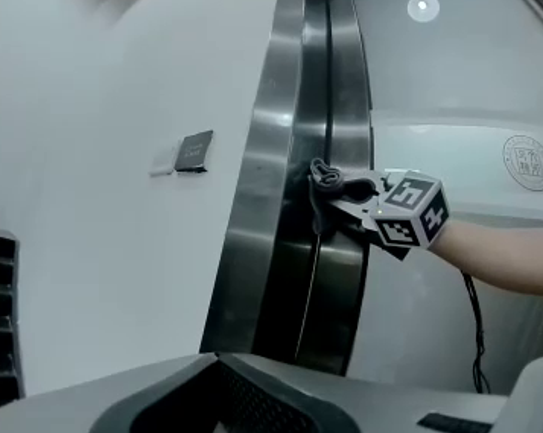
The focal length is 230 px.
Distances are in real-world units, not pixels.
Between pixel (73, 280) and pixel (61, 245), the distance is 19.8 cm.
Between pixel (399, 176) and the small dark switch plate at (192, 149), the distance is 39.1 cm.
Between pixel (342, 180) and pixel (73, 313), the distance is 81.4 cm.
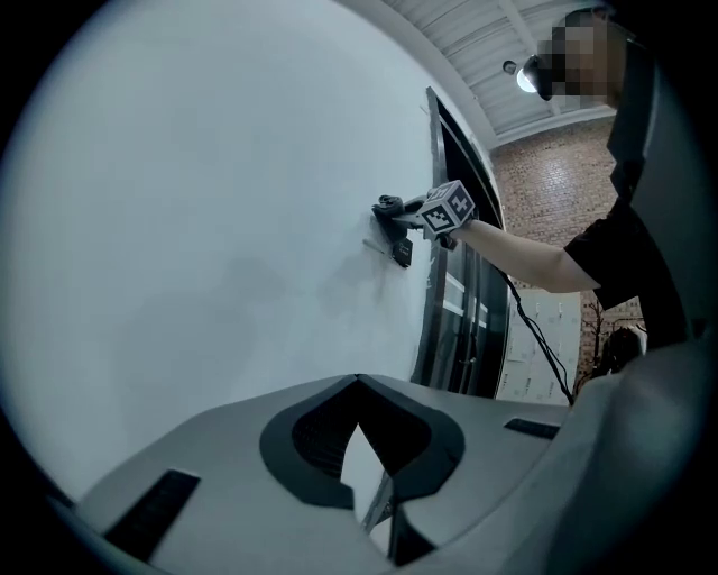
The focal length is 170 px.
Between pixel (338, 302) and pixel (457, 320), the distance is 104.9 cm.
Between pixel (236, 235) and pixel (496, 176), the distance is 261.8 cm.
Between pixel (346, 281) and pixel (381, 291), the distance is 10.8 cm.
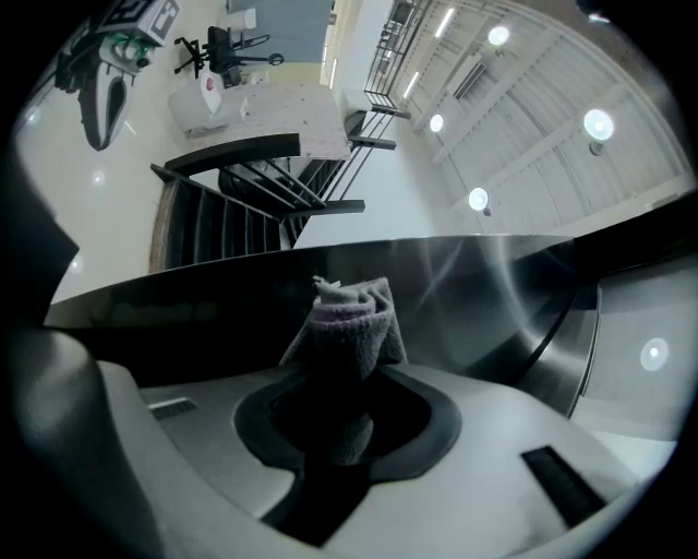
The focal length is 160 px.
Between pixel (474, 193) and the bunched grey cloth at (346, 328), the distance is 471.0 cm.
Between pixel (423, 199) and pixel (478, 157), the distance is 206.4 cm.
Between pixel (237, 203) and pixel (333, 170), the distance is 185.3 cm.
